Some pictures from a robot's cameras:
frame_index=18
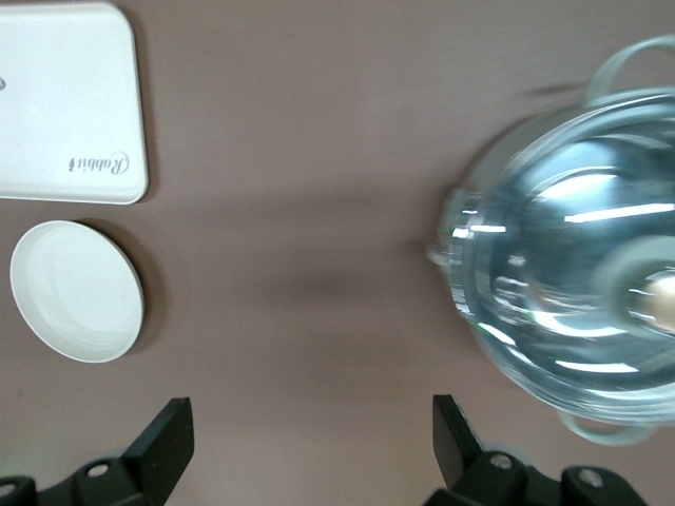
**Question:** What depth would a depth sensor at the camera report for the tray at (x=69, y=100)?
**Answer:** 48.3 cm.

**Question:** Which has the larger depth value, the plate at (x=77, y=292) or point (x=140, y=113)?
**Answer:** The plate at (x=77, y=292).

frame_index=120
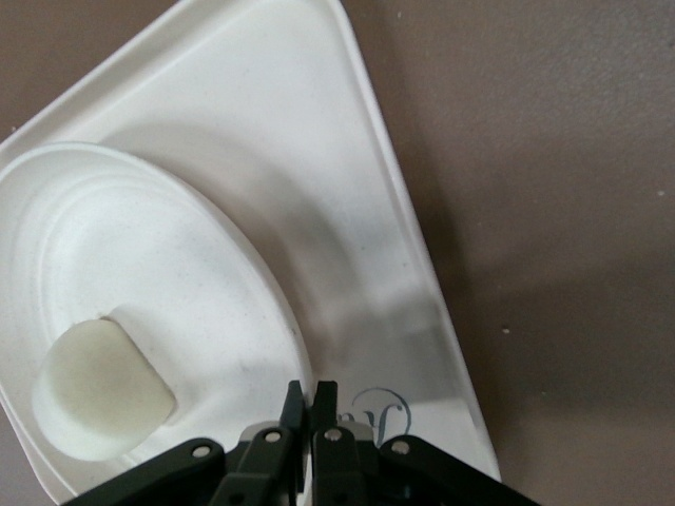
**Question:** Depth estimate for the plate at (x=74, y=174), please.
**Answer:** 17.5 cm.

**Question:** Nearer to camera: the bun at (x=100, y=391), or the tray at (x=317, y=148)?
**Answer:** The tray.

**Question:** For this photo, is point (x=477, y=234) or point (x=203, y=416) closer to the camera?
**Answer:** Point (x=477, y=234).

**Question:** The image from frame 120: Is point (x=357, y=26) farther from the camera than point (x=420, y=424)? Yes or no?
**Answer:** No.

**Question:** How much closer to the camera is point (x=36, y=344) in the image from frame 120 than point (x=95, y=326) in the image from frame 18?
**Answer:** 35.0 cm.

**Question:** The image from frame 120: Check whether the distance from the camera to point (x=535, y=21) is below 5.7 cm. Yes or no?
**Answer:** No.

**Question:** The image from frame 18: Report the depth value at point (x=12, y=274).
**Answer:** 56.2 cm.

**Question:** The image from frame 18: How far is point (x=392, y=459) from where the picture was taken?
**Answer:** 52.8 cm.

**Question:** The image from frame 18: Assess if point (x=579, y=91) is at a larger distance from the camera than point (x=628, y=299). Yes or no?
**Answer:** Yes.

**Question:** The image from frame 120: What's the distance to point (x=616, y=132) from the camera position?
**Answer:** 11.0 cm.

